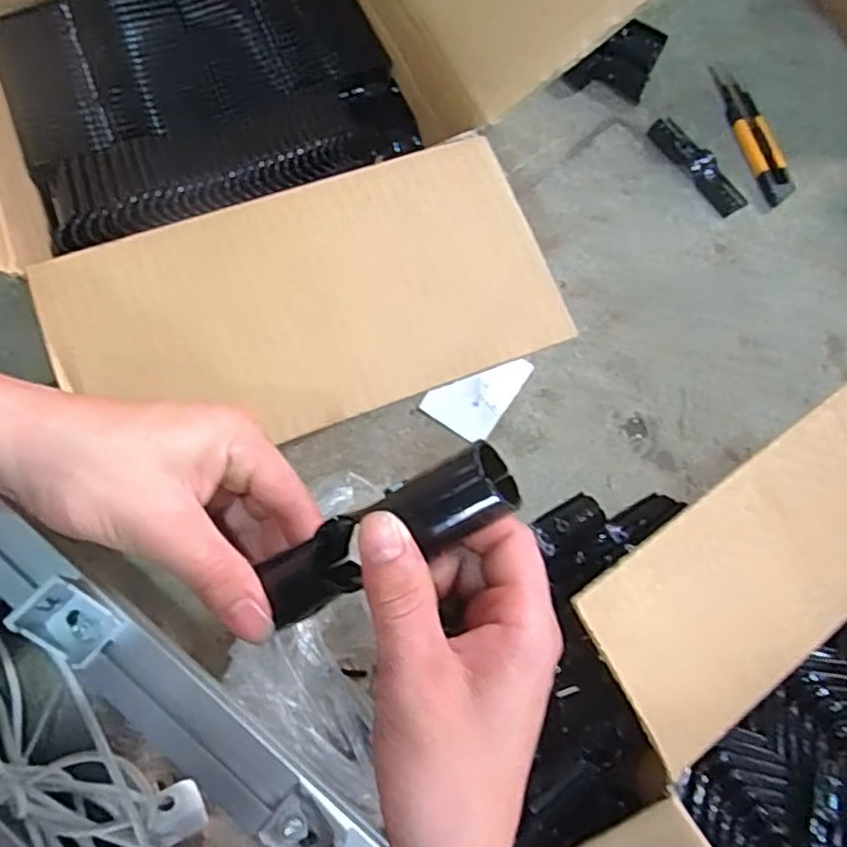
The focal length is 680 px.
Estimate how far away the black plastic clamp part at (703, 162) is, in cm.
71.3
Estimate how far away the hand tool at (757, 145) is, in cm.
72.9
